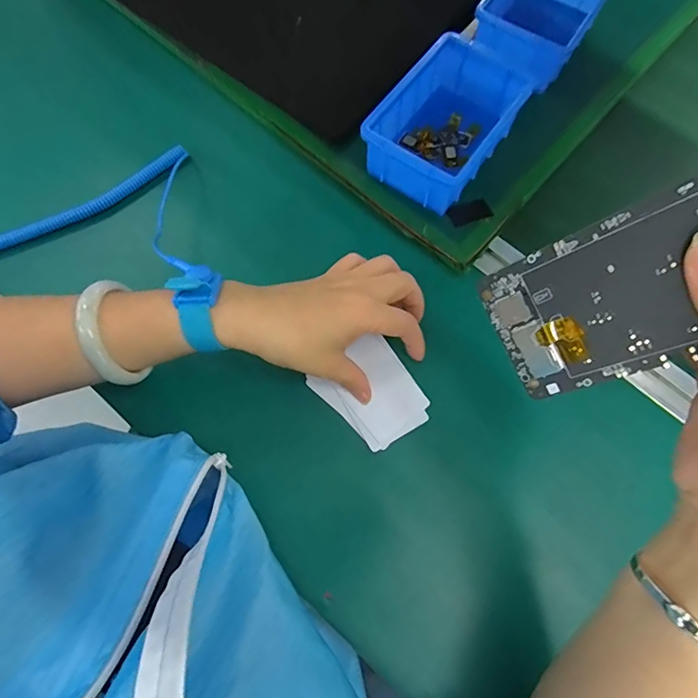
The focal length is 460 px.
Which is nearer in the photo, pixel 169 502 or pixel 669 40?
pixel 169 502

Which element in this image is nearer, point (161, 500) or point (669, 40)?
point (161, 500)

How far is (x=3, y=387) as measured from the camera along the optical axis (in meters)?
0.305

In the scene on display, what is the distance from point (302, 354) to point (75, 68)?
72.2cm

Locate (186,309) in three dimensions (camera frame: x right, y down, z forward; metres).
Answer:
(-0.105, -0.026, 0.301)

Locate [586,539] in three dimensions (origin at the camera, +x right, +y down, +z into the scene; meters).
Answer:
(0.199, 0.159, 0.379)

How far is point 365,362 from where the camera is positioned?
1.283ft

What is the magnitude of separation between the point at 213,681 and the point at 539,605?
27.9cm

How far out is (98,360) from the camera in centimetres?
30.5

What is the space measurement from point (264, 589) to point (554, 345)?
0.213 metres

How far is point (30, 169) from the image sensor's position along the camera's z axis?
103.8 centimetres

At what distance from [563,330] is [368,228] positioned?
0.371m

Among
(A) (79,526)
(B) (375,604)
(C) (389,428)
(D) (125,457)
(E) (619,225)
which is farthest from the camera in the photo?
(B) (375,604)

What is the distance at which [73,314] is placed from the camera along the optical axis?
0.304 m

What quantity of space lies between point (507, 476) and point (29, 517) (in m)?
0.379

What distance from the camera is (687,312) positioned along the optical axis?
0.196m

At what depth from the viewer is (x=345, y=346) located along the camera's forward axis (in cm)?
33.2

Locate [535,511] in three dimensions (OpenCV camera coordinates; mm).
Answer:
(171, 149, 415)

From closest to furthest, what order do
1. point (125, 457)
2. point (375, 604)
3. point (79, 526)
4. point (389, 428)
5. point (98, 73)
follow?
point (79, 526) < point (125, 457) < point (389, 428) < point (375, 604) < point (98, 73)

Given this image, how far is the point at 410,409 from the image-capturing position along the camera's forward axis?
0.375 m

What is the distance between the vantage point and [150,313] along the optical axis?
0.987ft

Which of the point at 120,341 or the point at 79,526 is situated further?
the point at 120,341

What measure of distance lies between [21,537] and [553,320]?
0.895 ft
